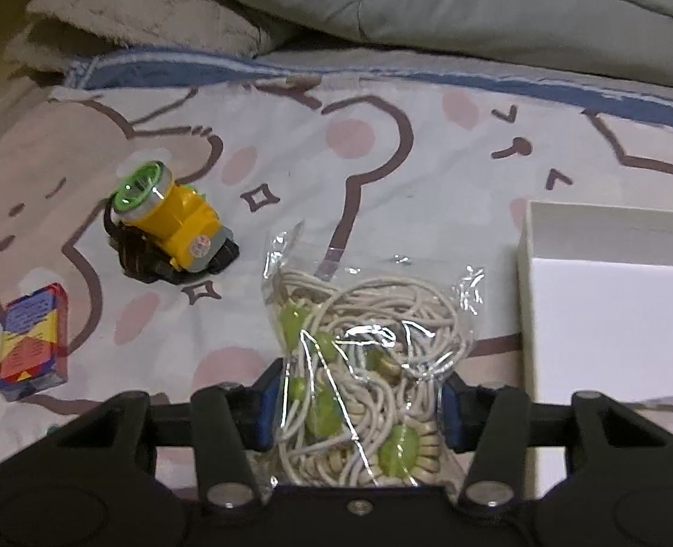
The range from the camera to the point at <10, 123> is 545 mm.
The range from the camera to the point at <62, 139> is 451 mm.
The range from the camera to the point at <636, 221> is 243 mm.
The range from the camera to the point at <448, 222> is 312 mm.
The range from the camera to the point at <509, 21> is 460 mm.
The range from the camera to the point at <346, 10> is 511 mm.
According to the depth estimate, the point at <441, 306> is 136 mm from the camera.
